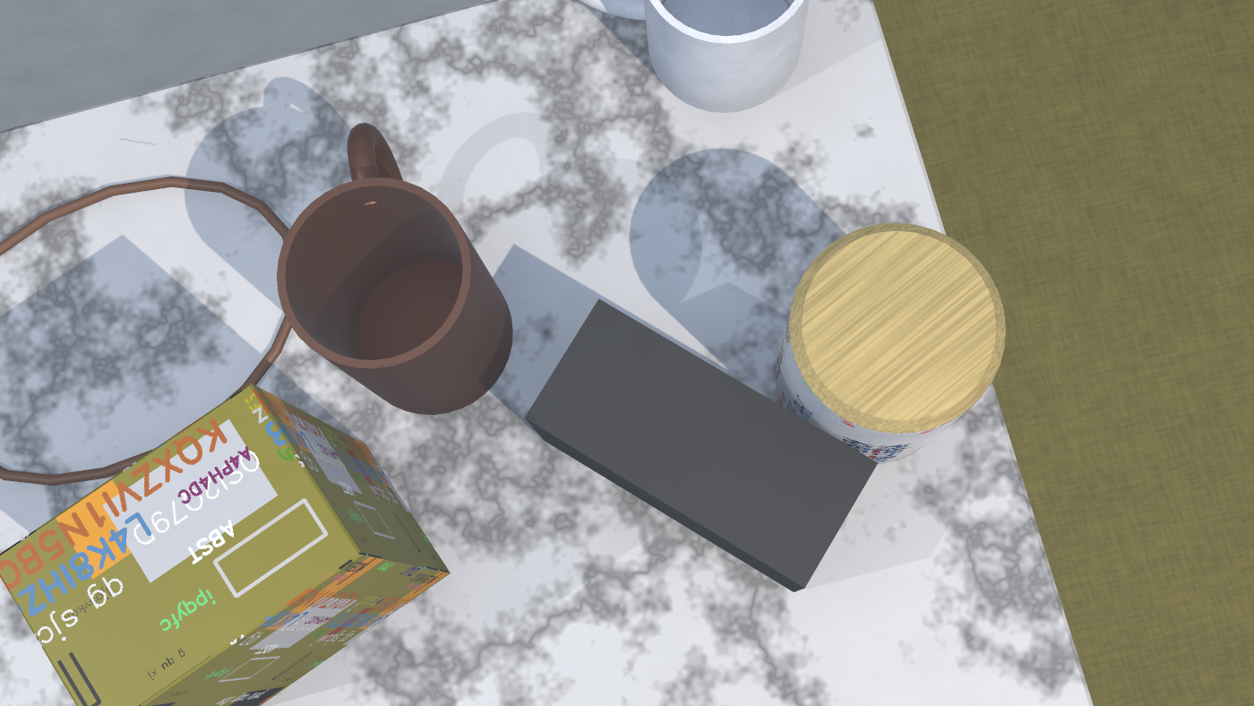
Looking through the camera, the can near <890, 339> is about 19.9 in away.
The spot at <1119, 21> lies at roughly 63.9 in from the camera.
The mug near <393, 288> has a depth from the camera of 24.7 in.
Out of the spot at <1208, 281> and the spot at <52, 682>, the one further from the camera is the spot at <1208, 281>.
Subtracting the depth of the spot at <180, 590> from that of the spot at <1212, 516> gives 42.1 in.
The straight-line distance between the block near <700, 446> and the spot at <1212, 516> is 45.0 in.
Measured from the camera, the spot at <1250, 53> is 63.3 in away.
